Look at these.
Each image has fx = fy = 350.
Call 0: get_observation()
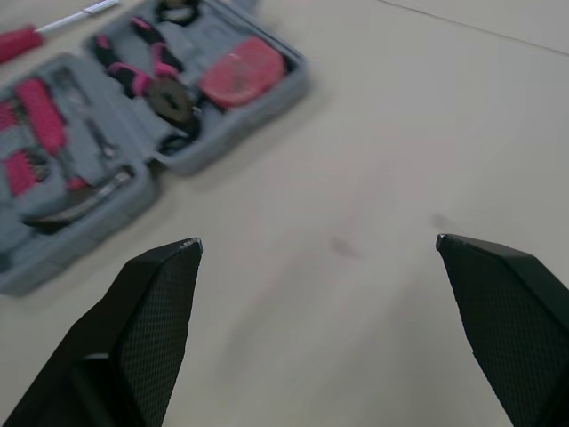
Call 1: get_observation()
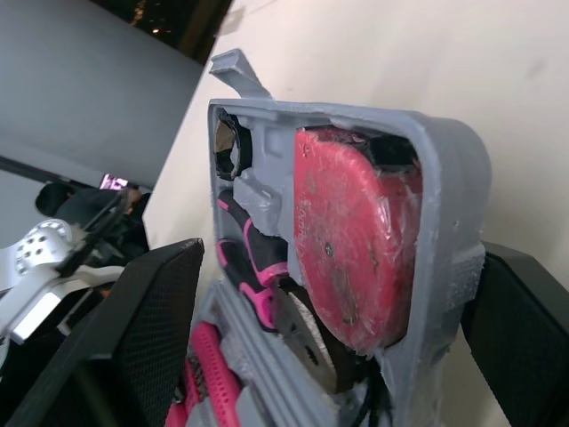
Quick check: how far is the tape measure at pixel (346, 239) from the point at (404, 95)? Estimated: 5.4 inches.
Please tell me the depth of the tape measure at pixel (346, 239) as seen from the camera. Roughly 3.2 inches from the viewpoint.
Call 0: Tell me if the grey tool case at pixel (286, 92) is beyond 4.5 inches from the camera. Yes
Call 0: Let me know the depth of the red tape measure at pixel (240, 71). I'd estimate 9.4 inches.
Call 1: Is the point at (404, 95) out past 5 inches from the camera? Yes
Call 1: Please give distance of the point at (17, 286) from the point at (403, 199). 9.3 inches
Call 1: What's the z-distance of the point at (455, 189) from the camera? The camera is 2.5 inches from the point at (455, 189).
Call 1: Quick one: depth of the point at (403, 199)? Roughly 2.7 inches.
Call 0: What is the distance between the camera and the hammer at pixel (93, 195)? Roughly 8.6 inches from the viewpoint.
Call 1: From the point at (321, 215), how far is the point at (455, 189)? Close to 1.4 inches.
